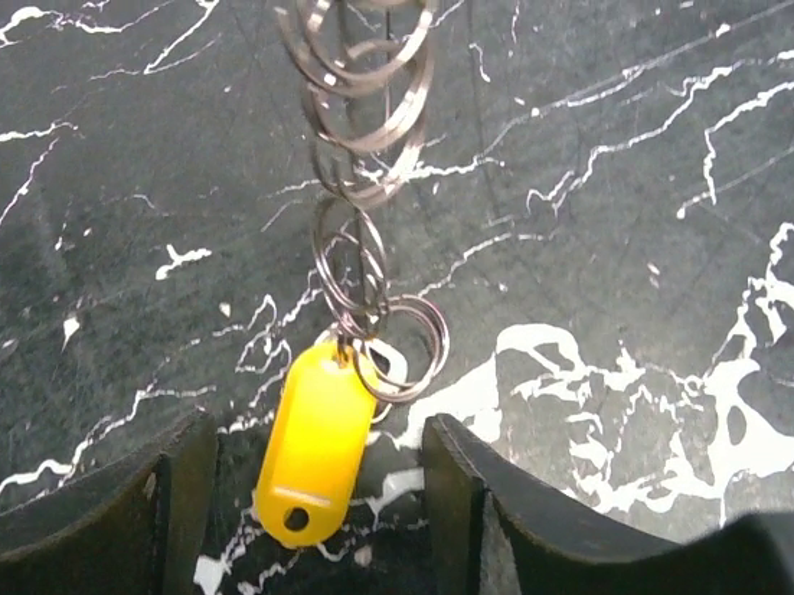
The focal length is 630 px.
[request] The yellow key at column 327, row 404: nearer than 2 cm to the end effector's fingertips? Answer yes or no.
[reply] Yes
